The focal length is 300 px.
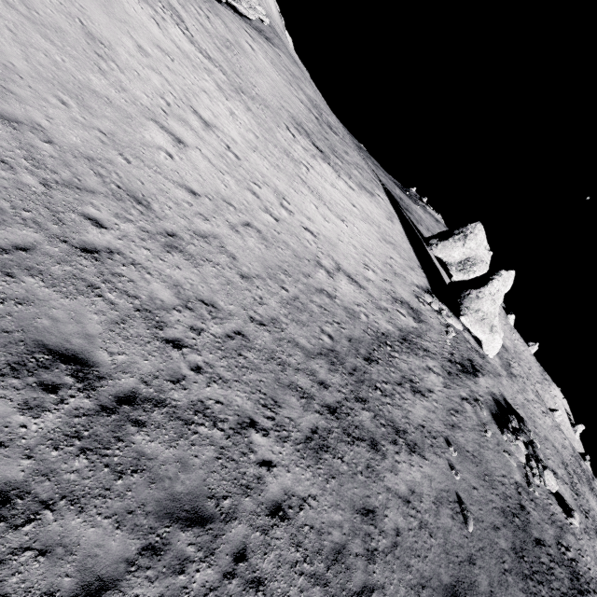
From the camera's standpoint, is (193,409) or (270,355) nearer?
(193,409)

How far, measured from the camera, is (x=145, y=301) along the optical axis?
328 inches

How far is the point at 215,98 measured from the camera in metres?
17.0

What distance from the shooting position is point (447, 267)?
36781 mm

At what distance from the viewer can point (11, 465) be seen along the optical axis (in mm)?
4820

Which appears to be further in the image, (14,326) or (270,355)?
(270,355)

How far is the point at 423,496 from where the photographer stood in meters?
11.5

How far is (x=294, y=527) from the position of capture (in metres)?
7.62

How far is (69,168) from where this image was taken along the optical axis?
860cm

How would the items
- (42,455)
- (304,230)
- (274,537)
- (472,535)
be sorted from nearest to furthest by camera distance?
(42,455) → (274,537) → (472,535) → (304,230)

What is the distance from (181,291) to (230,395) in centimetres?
355

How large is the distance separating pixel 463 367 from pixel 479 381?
1.83m

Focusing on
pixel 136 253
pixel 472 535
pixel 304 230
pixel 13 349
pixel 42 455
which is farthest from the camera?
pixel 304 230

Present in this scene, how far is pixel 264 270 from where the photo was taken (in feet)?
42.8

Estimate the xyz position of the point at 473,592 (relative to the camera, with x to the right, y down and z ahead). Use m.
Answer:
(5.95, 10.01, 10.15)

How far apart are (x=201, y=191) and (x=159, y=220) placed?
9.94 ft

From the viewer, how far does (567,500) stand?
18922 mm

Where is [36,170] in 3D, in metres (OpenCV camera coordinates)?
(-6.88, -3.37, 7.85)

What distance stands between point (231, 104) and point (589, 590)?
104ft

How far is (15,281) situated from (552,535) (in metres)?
24.7

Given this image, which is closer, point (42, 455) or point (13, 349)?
point (42, 455)

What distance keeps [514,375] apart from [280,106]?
33.7 metres

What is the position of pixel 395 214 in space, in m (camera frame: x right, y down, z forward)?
(11.08, -9.69, 34.25)
